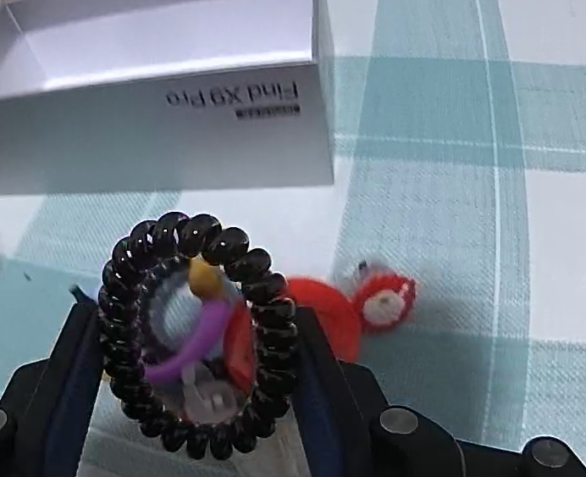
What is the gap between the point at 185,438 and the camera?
0.363 ft

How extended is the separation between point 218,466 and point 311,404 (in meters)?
0.08

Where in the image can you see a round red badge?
(318, 305)

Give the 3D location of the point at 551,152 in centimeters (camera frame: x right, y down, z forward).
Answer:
(11.3, -3.3, 20.3)

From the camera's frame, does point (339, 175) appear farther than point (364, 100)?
No

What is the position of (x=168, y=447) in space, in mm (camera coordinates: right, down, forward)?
(-27, 49, 111)

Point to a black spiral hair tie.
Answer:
(196,335)

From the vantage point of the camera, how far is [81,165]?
212mm

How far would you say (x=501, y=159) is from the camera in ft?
0.68

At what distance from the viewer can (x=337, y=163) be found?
219 millimetres

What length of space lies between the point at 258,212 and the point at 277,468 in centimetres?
10.2

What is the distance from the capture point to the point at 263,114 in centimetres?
18.2

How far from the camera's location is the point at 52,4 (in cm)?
24.3

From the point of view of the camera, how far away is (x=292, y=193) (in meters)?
0.21

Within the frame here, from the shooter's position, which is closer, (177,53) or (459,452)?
(459,452)

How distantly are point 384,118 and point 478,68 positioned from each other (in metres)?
0.06

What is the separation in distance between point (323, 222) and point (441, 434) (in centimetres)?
13.1

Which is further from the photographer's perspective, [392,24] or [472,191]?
[392,24]

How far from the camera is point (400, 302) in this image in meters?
0.17
